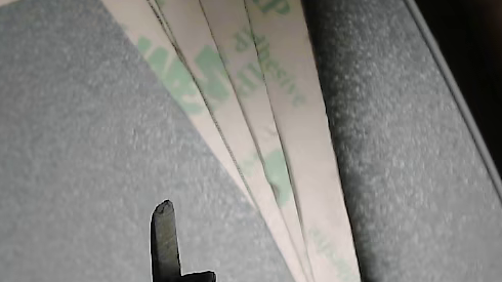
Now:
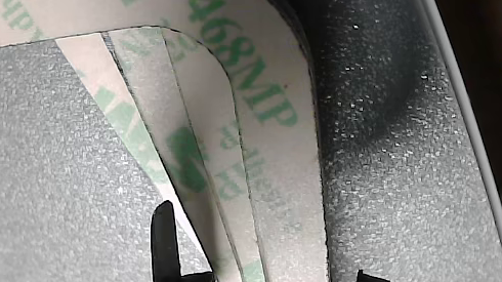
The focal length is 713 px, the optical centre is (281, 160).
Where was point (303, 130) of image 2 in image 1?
[295, 16]
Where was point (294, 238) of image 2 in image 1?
[300, 110]
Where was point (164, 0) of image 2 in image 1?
out of view
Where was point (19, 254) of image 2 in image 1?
[75, 211]
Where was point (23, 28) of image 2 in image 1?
out of view
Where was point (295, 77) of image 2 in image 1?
out of view
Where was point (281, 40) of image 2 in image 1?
out of view
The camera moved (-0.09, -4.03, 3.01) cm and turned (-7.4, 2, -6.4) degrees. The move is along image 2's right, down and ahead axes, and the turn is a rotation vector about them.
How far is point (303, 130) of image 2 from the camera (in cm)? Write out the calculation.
Match in image 1: (295, 16)
Lens distortion: small
With the camera's turn undone = (295, 16) rotated by (7.4, -2, 6.4) degrees = (292, -82)
Parallax in y = -82 - 130 = -212 px
Pixels from centre = -82 - 160 = -242 px
Depth = (focal length * move down - pixels from centre * move ahead) / parallax = (713 * (-4.03) - (-242) * 3.01) / (-212) = (-2873.39 - (-728.42)) / (-212) = -2144.97 / (-212) = 10.1 cm
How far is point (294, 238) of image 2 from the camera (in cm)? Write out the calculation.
Match in image 1: (300, 110)
Lens distortion: small
With the camera's turn undone = (300, 110) rotated by (7.4, -2, 6.4) degrees = (286, 17)
Parallax in y = 17 - 238 = -221 px
Pixels from centre = 17 - 160 = -143 px
Depth = (focal length * move down - pixels from centre * move ahead) / parallax = (713 * (-4.03) - (-143) * 3.01) / (-221) = (-2873.39 - (-430.43)) / (-221) = -2442.96 / (-221) = 11.1 cm
